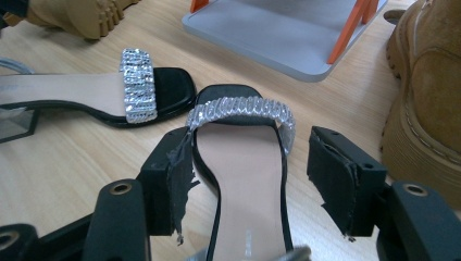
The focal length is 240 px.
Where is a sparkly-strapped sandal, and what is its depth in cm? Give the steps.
Position in the image: (243, 145)
Edge pixels: (199, 172), (286, 172)
Size in the image = 286 - 199 = 87 px
True size ≈ 7.9 cm
Depth = focal length · true size / size in the image = 240 · 7.9 / 87 = 21.8 cm
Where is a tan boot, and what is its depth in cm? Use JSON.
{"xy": [87, 19], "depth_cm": 34.6}
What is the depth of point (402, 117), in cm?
19.1
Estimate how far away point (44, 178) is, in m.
0.229
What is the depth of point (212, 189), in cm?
20.9
